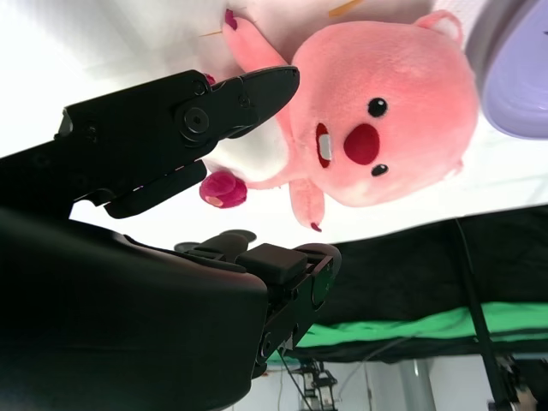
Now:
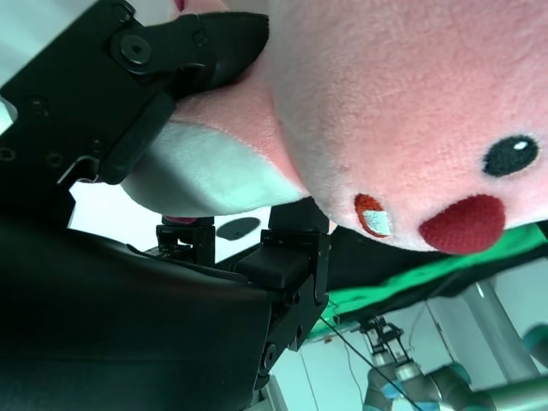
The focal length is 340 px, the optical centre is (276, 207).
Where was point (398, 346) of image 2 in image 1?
[328, 394]
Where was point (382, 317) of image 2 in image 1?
[322, 363]
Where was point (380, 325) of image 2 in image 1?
[318, 371]
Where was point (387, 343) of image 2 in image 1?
[319, 389]
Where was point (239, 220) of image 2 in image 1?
[246, 229]
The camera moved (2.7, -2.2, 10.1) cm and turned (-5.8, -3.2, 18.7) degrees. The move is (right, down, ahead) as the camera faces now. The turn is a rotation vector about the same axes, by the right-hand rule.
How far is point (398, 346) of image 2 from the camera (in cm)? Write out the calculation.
Same point in image 1: (328, 394)
Lens distortion: small
Without the rotation = (328, 394) rotated by (5.8, 3.2, -18.7) degrees = (395, 326)
Disparity in y = 326 − 346 = -20 px
Pixels from centre = 326 − 207 = 119 px
Depth = (focal length × move down − pixels from centre × move ahead) / disparity = (340 × (-2.2) − 119 × 10.1) / (-20) = (-748 − 1201.9) / (-20) = -1949.9 / (-20) = 97.5 cm
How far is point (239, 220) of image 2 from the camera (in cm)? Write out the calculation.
Same point in image 1: (246, 229)
Lens distortion: small
Without the rotation = (246, 229) rotated by (5.8, 3.2, -18.7) degrees = (268, 200)
Disparity in x = 268 − 239 = 29 px
Pixels from centre = 268 − 276 = -8 px
Depth = (focal length × move right − pixels from centre × move ahead) / disparity = (340 × 2.7 − (-8) × 10.1) / 29 = (918 − (-80.8)) / 29 = 998.8 / 29 = 34.4 cm
